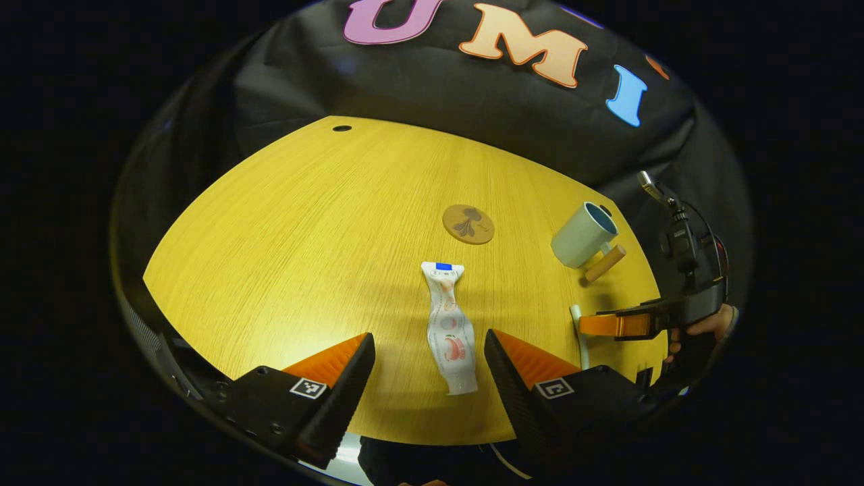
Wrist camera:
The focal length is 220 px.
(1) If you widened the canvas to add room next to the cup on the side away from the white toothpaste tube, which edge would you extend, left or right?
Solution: Right
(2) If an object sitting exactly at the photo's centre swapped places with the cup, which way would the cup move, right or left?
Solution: Left
